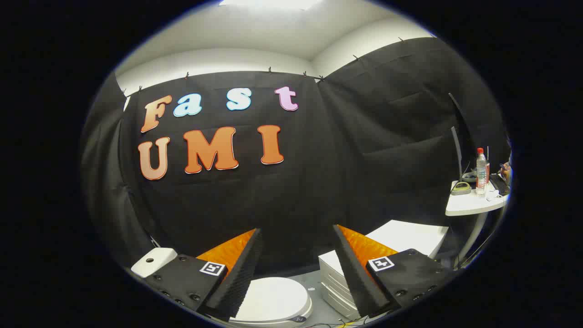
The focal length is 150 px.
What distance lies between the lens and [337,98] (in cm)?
136.8

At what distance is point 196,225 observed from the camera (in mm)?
832

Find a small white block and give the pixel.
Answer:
[153, 260]

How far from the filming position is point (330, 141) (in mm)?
1349

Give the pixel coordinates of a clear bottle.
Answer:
(481, 173)

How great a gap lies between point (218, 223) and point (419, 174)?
4.792ft

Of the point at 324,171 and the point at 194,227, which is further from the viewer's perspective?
the point at 324,171

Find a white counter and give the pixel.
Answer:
(471, 205)

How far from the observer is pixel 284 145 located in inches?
46.68

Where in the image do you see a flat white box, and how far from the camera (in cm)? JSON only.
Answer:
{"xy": [410, 237], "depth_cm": 45.9}

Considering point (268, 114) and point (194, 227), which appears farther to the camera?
point (268, 114)

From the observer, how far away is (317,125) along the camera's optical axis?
133.7 cm

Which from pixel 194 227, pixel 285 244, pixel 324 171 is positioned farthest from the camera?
pixel 324 171

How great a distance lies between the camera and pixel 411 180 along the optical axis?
0.818 m

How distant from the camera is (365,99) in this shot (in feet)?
3.630

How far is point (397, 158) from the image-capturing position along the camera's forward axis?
90.6 centimetres

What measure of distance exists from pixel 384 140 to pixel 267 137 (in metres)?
0.928

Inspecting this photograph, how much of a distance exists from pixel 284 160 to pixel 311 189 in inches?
13.71

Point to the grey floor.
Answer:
[321,310]

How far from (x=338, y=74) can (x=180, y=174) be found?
6.249 ft

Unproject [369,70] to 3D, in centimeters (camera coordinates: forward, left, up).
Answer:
(97.7, -70.1, 108.5)

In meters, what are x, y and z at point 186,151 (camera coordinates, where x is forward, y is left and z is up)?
(0.837, 0.768, 0.150)
